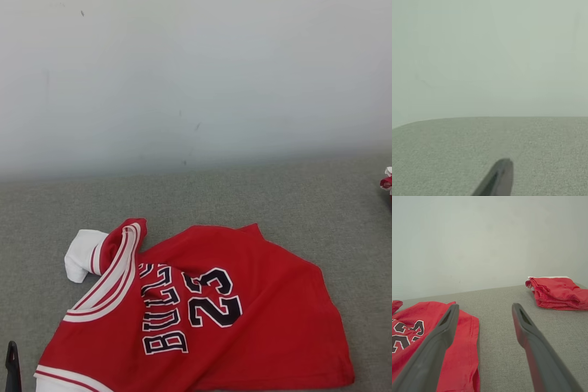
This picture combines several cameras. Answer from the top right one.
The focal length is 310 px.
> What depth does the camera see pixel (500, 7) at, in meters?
0.598 meters
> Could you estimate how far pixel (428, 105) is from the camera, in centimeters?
70.2 centimeters
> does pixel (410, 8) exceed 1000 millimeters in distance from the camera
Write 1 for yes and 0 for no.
0
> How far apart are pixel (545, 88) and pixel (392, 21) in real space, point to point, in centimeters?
31.1 centimeters
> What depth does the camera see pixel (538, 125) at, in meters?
0.452 meters
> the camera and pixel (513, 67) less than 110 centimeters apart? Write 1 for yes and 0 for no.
1
